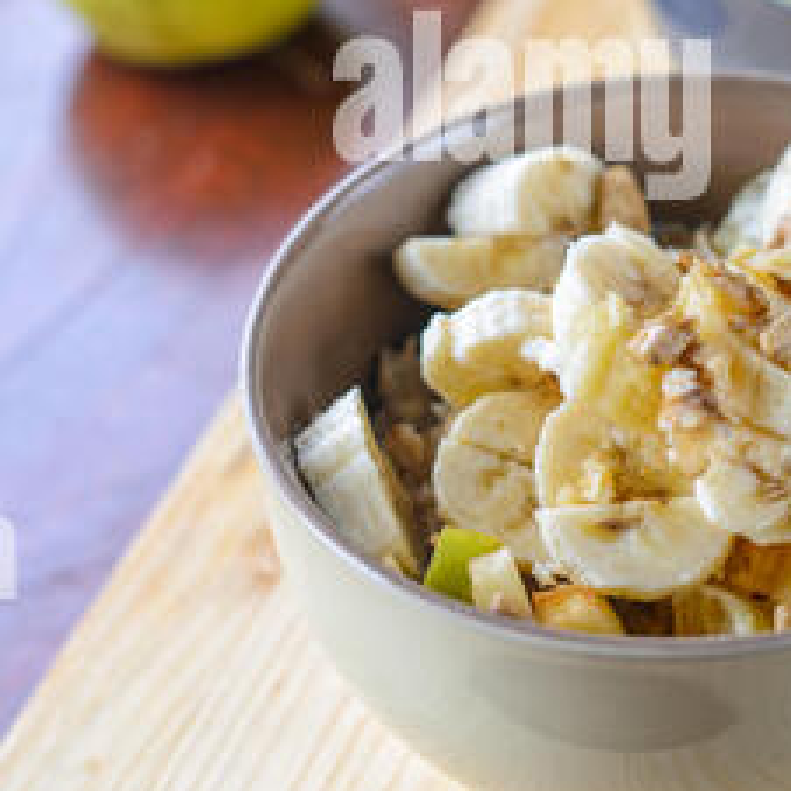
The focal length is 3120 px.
### For this image, determine the depth of the sliced banana at [635, 544]. Measure in millimeters. Digits only.
467

### For this image, determine the depth of the banana slice at [610, 320]. Measure in millimeters. Digits only.
479

### For this image, determine the depth of the point at [470, 474]. Measure in millimeters. Digits only.
494

